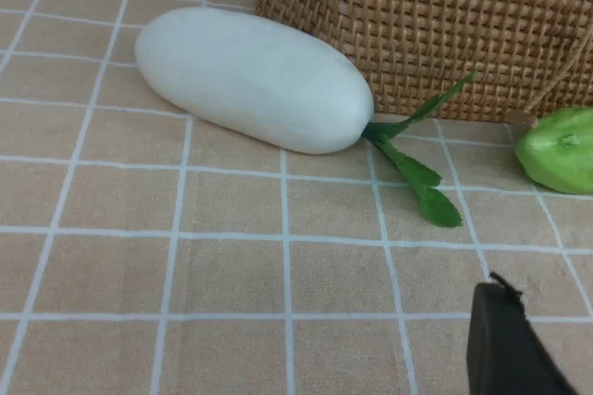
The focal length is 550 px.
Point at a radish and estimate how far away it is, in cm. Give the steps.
Pixel: (253, 80)
Opposite edges: (235, 130), (274, 22)
Apparent size = √((274 - 235)² + (130 - 22)²) = 115 px
Actual size ≈ 6.3 cm
Depth = focal length · actual size / apparent size = 550 · 6.3 / 115 = 30.1 cm
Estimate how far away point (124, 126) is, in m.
0.293
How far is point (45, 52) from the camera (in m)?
0.320
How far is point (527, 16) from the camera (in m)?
0.293
